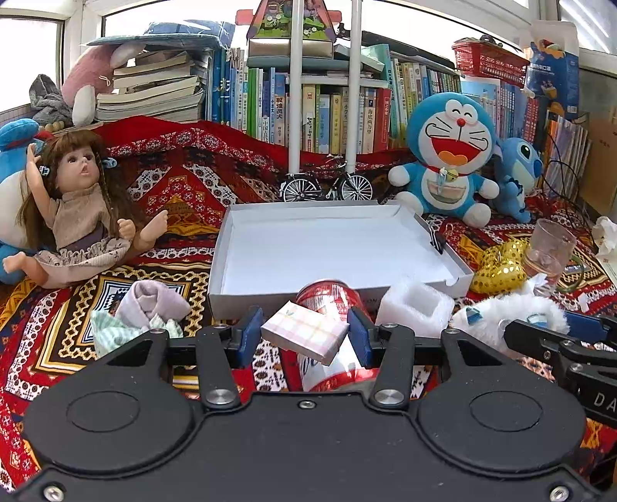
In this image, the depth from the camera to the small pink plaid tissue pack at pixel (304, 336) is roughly 0.135 meters.
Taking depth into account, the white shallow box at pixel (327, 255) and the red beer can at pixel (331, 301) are 0.172 meters apart.
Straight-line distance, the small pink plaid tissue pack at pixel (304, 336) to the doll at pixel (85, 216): 0.344 meters.
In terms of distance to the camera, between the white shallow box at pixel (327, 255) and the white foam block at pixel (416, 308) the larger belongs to the white shallow box.
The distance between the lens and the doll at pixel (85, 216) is 0.297 meters.
